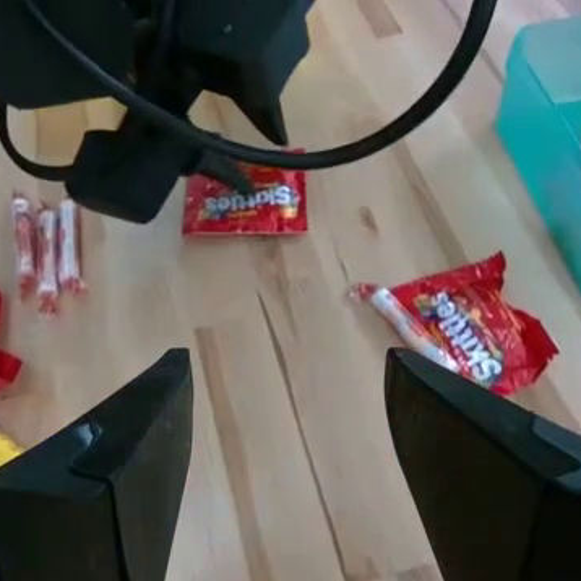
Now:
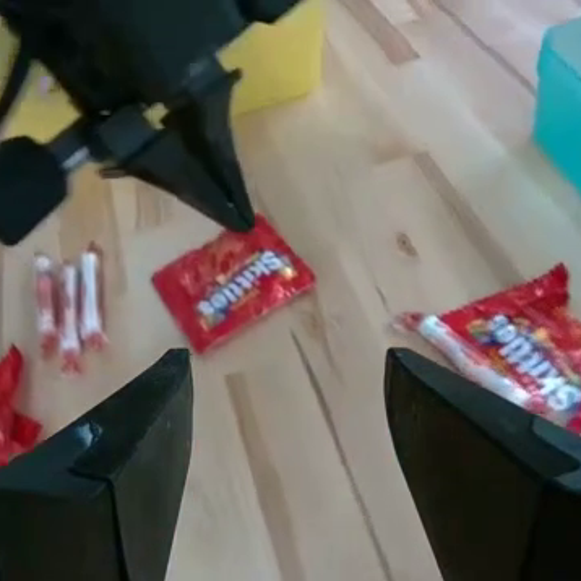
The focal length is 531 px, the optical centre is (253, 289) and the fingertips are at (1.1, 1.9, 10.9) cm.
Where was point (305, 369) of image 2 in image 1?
[269, 330]
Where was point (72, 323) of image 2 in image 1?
[50, 267]
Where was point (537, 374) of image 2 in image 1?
[467, 347]
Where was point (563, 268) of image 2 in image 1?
[502, 256]
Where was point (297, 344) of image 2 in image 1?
[263, 307]
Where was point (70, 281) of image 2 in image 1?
[49, 226]
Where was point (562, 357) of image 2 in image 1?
[489, 335]
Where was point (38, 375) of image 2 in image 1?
[16, 313]
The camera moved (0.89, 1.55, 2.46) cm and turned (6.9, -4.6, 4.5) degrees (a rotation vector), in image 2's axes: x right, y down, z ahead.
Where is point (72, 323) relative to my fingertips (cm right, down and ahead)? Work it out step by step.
Match in image 1: (50, 267)
Lens distortion: small
With the camera's turn undone = (50, 267) rotated by (-6.9, 4.6, -4.5) degrees = (98, 345)
Disparity in x = 98 − 72 = 26 px
Pixels from centre = 98 − 253 = -155 px
Depth = (focal length × move right − pixels from centre × move ahead) / disparity = (531 × 0.89 − (-155) × 2.46) / 26 = (472.59 − (-381.3)) / 26 = 853.89 / 26 = 32.8 cm
Right of the camera = (x − centre x) × depth / focal length = (72 − 253) × 32.8 / 531 = -11.2 cm
Down from the camera = (y − centre y) × depth / focal length = (323 − 289) × 32.8 / 531 = 2.1 cm
Offset = (right, down, depth) − fingertips = (-11.2, 2.1, 32.8) − (1.1, 1.9, 10.9) = (-12.3, 0.2, 21.9) cm
Would the fingertips close on that exact spot? no
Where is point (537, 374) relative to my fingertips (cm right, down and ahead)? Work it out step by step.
Match in image 1: (467, 347)
Lens distortion: small
With the camera's turn undone = (467, 347) rotated by (-6.9, 4.6, -4.5) degrees = (530, 396)
Disparity in y = 396 − 374 = 22 px
Pixels from centre = 396 − 289 = 107 px
Depth = (focal length × move down − pixels from centre × move ahead) / disparity = (531 × 1.55 − 107 × 2.46) / 22 = (823.05 − 263.22) / 22 = 559.83 / 22 = 25.4 cm
Right of the camera ≈ 13.7 cm
Down from the camera ≈ 4.1 cm
Offset = (right, down, depth) − fingertips = (13.7, 4.1, 25.4) − (1.1, 1.9, 10.9) = (12.6, 2.2, 14.5) cm
Would the fingertips close on that exact spot? no
